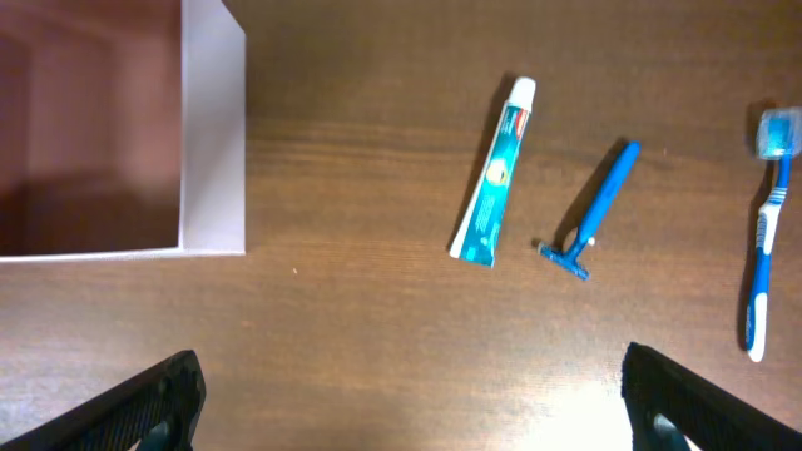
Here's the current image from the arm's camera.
1. Suppose this photo were printed on window glass so it reads correctly from indoors. Seen from indoors, is the blue-and-white toothbrush at (x=781, y=120) to the left or right of the toothpaste tube at (x=471, y=246)?
Right.
2. If a cloth is pulled across the picture starting from the left edge, which gets covered first: the blue-and-white toothbrush at (x=781, y=120) or the toothpaste tube at (x=471, y=246)?
The toothpaste tube.
